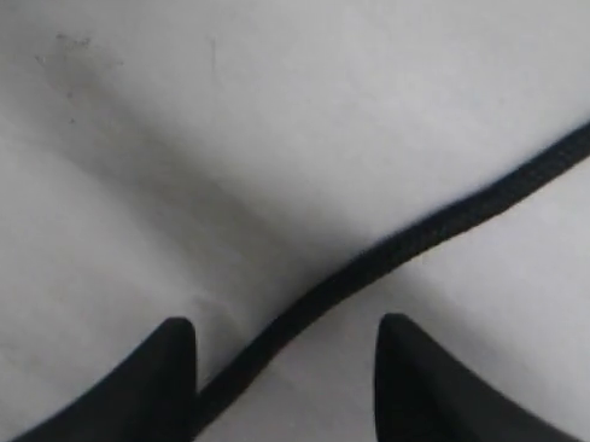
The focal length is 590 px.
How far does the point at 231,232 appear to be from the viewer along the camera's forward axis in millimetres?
148

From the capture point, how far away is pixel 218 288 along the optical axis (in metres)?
0.150

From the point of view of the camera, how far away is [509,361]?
0.487 ft

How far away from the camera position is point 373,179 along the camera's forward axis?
0.147 meters

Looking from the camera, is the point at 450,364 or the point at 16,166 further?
the point at 16,166

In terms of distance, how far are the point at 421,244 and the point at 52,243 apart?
3.64 inches

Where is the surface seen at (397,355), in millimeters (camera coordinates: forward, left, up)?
(101, -17, -22)

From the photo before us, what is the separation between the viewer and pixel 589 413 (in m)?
0.148

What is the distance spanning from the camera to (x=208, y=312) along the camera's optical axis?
15.0 cm

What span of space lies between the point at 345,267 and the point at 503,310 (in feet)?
0.129

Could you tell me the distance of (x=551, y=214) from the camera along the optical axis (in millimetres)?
146

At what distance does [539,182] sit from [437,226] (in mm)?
26

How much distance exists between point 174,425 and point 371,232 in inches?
2.78

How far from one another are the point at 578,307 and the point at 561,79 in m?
0.054

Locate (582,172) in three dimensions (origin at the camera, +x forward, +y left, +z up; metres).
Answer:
(0.146, -0.068, 0.012)

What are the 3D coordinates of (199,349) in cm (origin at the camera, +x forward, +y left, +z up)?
(15.0, 2.4, -3.3)

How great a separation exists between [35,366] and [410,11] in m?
0.130

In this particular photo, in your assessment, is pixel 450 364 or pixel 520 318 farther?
pixel 520 318

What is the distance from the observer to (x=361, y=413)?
0.150 metres

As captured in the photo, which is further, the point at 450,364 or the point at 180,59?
the point at 180,59

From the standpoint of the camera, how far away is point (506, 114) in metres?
0.145
